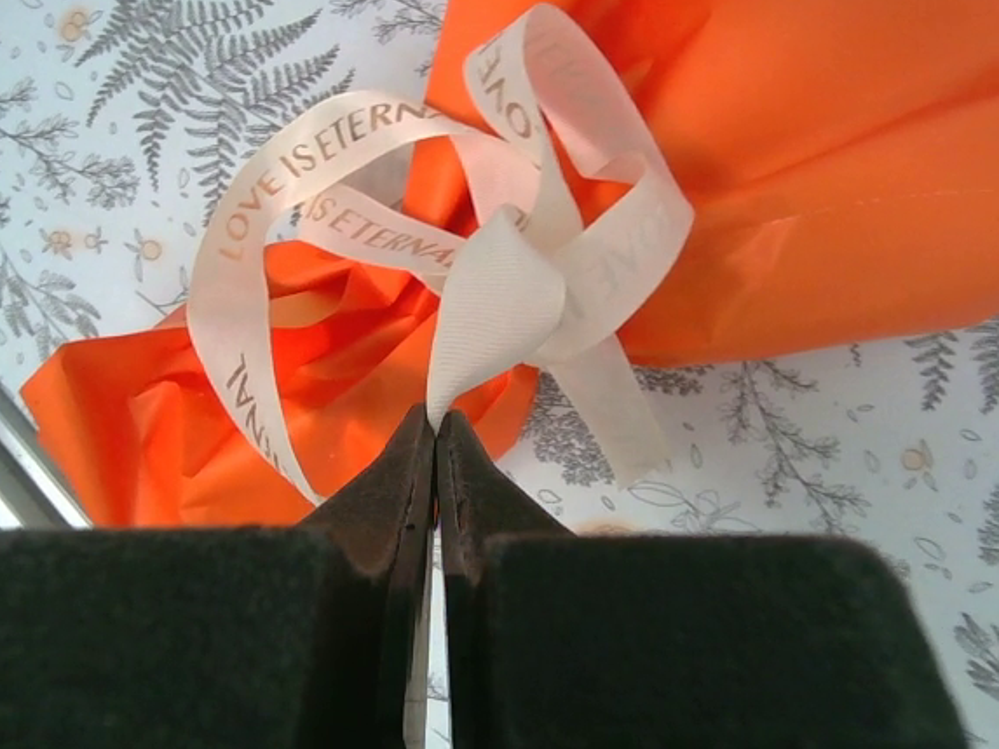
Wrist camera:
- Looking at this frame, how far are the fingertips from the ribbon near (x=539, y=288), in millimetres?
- 38mm.
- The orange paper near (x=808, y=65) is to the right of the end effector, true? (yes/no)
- Yes.
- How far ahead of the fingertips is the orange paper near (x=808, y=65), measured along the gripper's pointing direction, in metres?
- 0.116m.
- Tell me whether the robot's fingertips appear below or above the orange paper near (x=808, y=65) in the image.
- Below.
